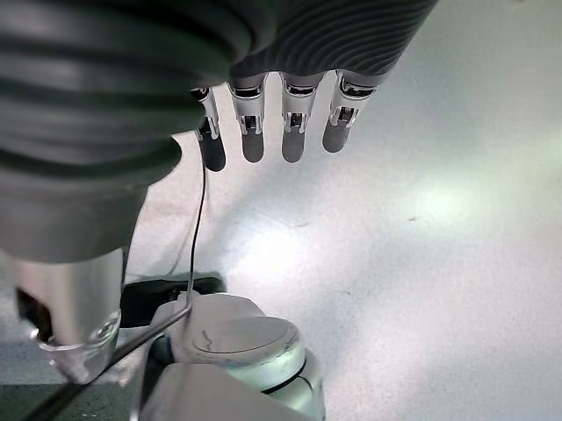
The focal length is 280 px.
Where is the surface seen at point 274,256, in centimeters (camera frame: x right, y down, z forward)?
(1.4, 7.0, 58.6)

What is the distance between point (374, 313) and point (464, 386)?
1.017 ft

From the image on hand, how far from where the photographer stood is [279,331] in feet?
0.762

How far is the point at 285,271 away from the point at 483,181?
563 millimetres

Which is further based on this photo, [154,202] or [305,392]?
[154,202]

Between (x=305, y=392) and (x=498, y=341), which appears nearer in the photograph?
(x=305, y=392)

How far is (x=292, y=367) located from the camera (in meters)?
0.209

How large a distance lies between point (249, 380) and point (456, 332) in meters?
0.690

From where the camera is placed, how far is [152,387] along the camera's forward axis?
0.216 meters

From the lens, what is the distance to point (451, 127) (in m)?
0.699

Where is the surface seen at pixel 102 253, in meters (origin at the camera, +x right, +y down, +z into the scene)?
(-0.041, 0.007, 0.069)

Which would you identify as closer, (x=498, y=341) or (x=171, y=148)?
(x=171, y=148)

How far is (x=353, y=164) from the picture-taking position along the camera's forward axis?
2.087 feet

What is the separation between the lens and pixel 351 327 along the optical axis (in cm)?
61.9

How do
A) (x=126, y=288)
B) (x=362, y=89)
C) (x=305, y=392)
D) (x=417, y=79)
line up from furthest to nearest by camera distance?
(x=417, y=79) → (x=126, y=288) → (x=305, y=392) → (x=362, y=89)

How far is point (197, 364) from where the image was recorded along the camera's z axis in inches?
8.48

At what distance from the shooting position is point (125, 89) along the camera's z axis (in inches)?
1.81

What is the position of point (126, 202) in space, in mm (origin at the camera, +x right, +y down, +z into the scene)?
(-32, -5, 64)

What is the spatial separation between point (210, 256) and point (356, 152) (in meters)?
0.400

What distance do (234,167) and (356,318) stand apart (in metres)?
0.425

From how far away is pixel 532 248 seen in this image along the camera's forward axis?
73.7 centimetres

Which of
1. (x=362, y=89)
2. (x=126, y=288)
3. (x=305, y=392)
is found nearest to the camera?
(x=362, y=89)

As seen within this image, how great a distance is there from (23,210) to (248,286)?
53.7 centimetres
